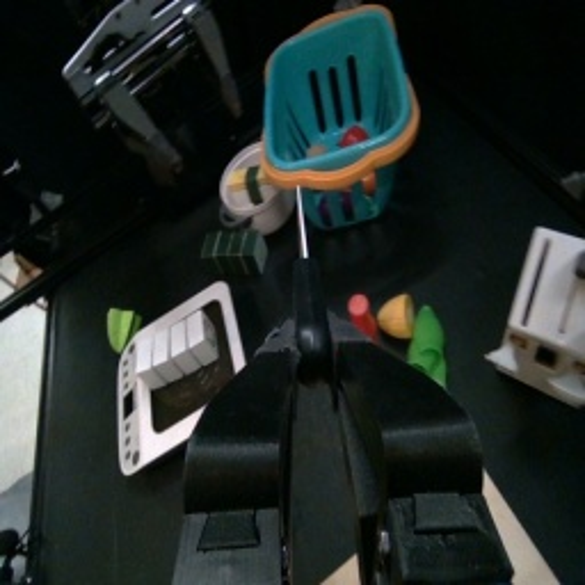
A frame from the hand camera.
The distance between the lens and the surface at (371, 74) is 21.9 inches.
Comparing how far the surface at (403, 268) and the surface at (343, 350) are from the camera, the farther is the surface at (403, 268).
The scene depth at the surface at (579, 213) is 16.3 inches.
The depth of the surface at (414, 497) is 2.8 inches.
Measured from the camera, the surface at (183, 238) is 24.7 inches away.
